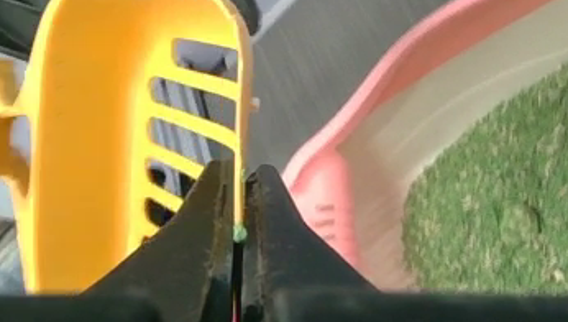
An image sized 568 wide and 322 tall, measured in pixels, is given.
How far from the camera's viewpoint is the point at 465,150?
56.4 centimetres

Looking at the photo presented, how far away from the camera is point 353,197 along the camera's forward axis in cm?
56.1

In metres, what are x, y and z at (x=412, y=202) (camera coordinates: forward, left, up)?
(0.593, -0.105, -0.033)

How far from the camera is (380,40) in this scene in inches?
27.85

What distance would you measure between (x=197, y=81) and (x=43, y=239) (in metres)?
0.064

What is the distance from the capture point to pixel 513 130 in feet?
1.752

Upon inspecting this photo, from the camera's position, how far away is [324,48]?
0.766 meters

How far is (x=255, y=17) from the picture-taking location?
0.346m

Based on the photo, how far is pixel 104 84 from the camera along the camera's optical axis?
0.187m

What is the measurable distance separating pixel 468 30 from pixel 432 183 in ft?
0.468

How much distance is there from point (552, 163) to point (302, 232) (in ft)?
1.448

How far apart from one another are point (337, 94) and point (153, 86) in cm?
54.6

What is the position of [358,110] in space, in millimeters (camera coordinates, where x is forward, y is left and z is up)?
(529, -55, 38)

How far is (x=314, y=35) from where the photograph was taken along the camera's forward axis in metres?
0.787

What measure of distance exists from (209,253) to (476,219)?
470mm

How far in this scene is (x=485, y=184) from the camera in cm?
53.5

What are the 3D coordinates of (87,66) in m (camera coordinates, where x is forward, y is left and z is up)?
(0.183, 0.052, 0.025)
